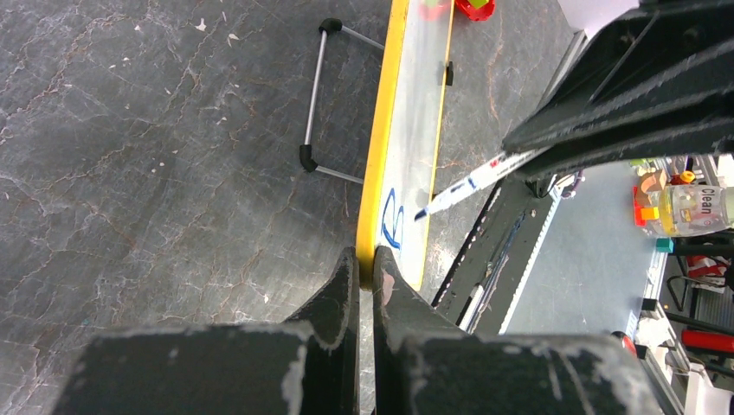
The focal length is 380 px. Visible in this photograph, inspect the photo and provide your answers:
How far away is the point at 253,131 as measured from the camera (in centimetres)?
31.5

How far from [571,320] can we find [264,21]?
0.615 meters

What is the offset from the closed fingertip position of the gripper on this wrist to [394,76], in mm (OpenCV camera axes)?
(10, -68, -11)

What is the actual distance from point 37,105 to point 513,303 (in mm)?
531

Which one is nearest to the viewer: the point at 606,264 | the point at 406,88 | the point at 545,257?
the point at 406,88

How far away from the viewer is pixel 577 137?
0.544 ft

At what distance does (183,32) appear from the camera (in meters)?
0.288

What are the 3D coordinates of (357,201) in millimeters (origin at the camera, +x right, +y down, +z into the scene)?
(-16, -7, 375)

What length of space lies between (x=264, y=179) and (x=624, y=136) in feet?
0.841

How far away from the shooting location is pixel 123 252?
254mm

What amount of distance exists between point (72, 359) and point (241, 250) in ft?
0.406

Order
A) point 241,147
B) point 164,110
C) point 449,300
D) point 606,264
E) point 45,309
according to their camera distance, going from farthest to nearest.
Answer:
point 606,264 → point 449,300 → point 241,147 → point 164,110 → point 45,309

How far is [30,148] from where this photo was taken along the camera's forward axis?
0.230m

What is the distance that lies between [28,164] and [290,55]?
21.1 centimetres

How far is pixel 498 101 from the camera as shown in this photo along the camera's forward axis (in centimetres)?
53.8

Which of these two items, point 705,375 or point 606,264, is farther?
point 705,375

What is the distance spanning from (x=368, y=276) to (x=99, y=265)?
0.739 feet

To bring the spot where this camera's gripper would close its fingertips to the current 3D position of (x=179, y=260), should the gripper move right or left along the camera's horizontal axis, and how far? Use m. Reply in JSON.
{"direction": "left", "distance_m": 0.140}

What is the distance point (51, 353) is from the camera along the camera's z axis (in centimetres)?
22.8

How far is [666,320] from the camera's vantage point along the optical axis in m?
0.781

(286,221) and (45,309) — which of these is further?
(286,221)

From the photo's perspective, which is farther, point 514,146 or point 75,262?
point 75,262

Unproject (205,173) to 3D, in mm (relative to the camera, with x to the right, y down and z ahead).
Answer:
(-130, -28, 290)

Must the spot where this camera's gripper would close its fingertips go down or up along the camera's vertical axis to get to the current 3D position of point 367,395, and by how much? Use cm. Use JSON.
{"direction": "down", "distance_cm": 3.0}

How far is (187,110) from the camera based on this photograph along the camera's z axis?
0.936 feet

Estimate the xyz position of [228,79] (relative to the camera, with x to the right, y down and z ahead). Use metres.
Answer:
(-0.119, -0.107, 0.307)

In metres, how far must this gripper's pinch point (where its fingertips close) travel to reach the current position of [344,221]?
0.215
